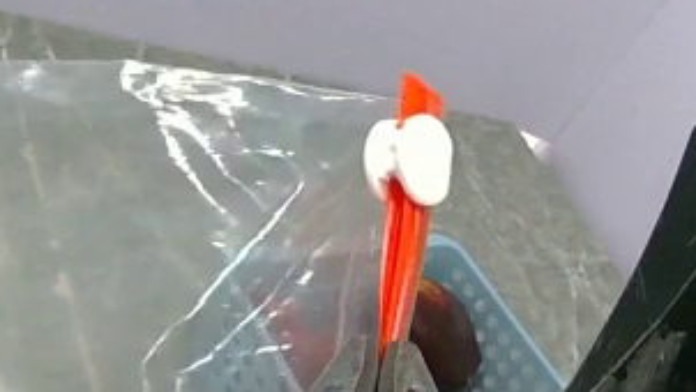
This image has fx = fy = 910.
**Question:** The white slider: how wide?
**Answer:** 0.015 metres.

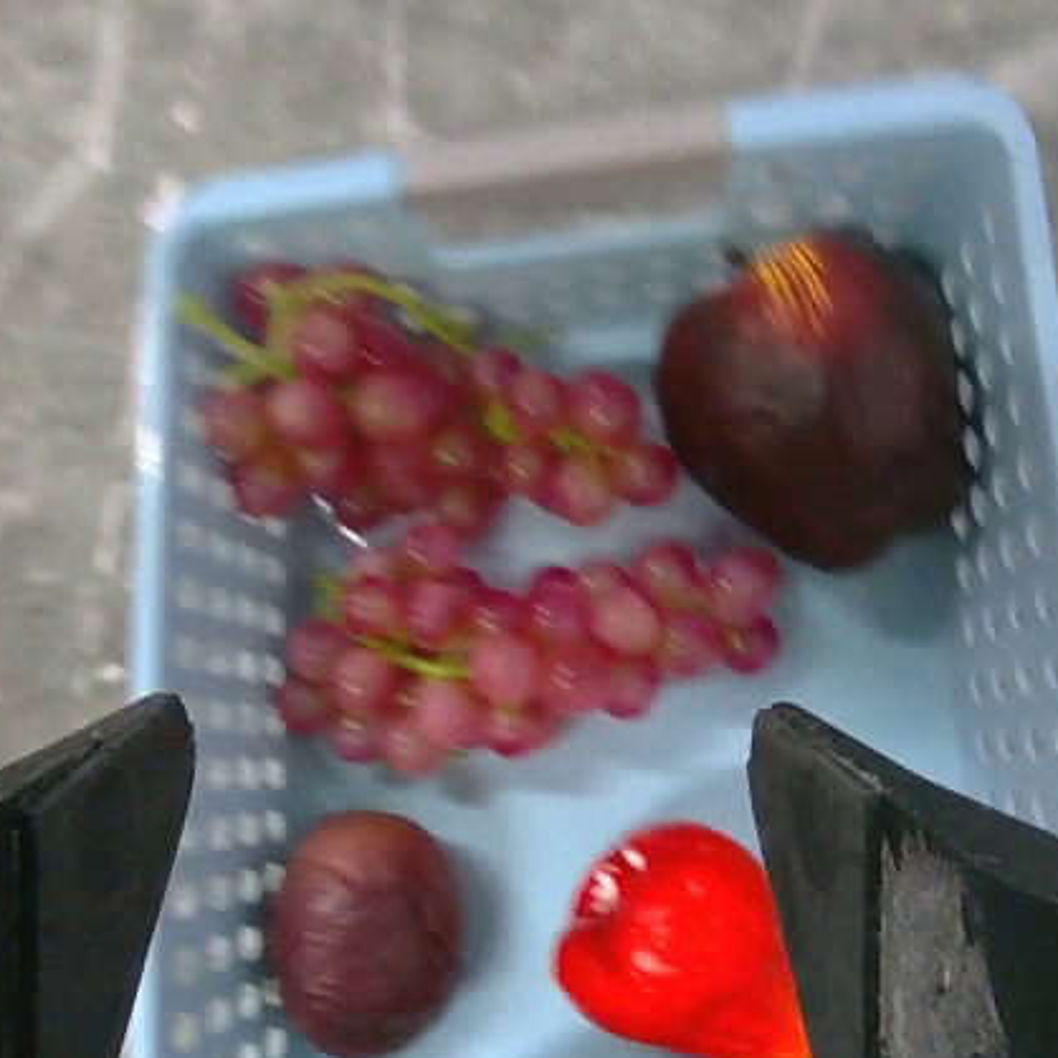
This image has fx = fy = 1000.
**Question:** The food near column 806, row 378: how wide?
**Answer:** 0.069 metres.

